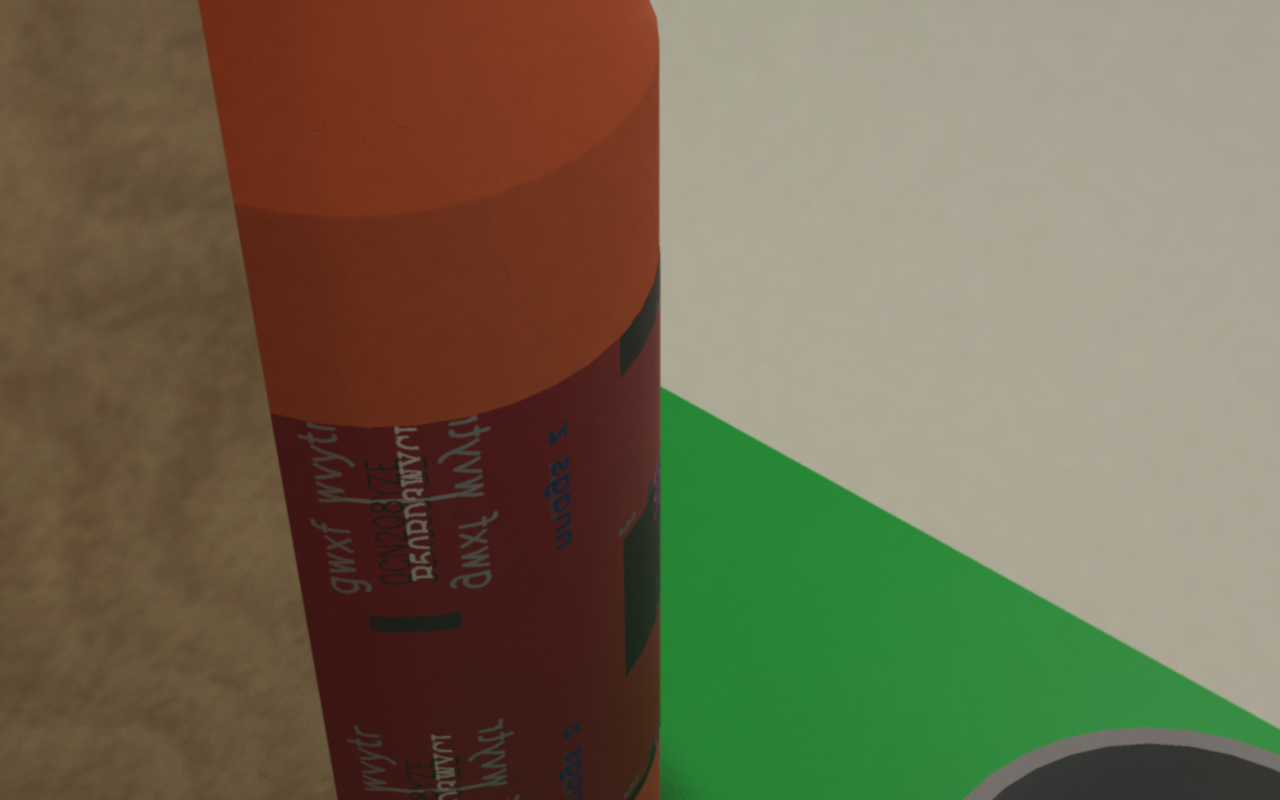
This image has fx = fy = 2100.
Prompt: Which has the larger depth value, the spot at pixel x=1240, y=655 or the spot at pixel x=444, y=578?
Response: the spot at pixel x=1240, y=655

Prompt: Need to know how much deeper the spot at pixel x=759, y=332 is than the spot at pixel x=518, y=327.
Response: approx. 55.0 inches

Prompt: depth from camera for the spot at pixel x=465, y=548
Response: approx. 11.7 inches

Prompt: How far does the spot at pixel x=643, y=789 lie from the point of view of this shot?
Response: approx. 14.7 inches

